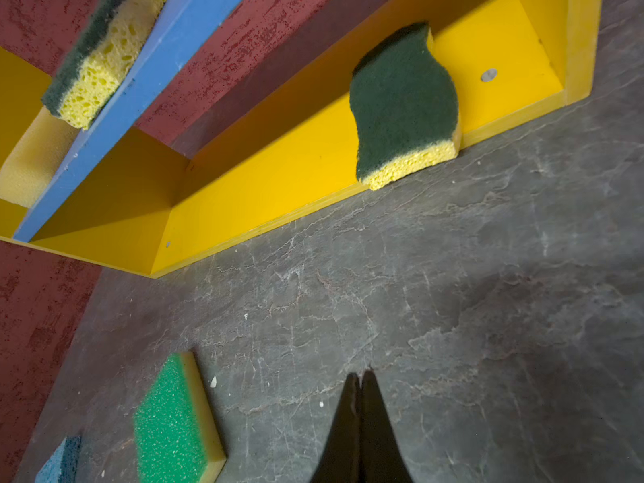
Is the width of the dark green wavy-edged foam sponge at (403, 89) above 3 centimeters? -> yes
Checking: how far is the dark green wavy-edged foam sponge at (403, 89) from my camera right now, in cm? Number only. -> 18.0
